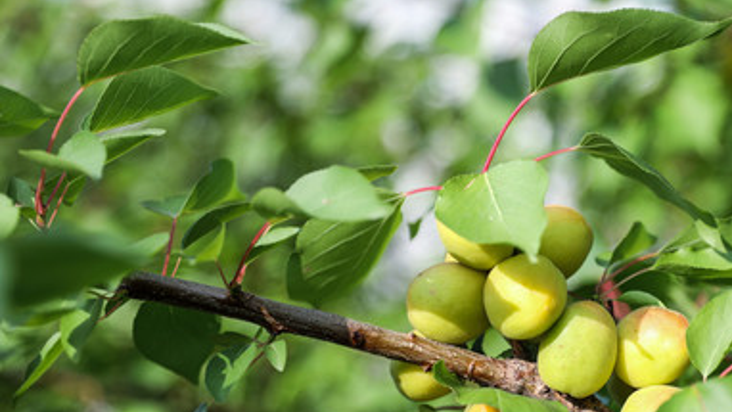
> What's the straight distance from the apricot stem at (503, 131) over to the cluster of apricots at (549, 332)? (Unit: cm)
The distance separating the apricot stem at (503, 131) and the cluster of apricots at (549, 332) is roughly 8.9 cm.
> How long is the leaf stem at (50, 148) please? (Unit: cm)
The length of the leaf stem at (50, 148) is about 5.9 cm.
> What is the maximum extent of the apricot stem at (503, 131)? (Unit: cm)
The length of the apricot stem at (503, 131) is about 4.0 cm.
> distance from camera to the leaf stem at (50, 148)? (Unit: cm)
The camera depth at the leaf stem at (50, 148) is 46.5 cm.
> I'm about to grab the green apricot at (579, 349). How wide is it? (Unit: cm)
Edge to edge, the green apricot at (579, 349) spans 3.1 cm.
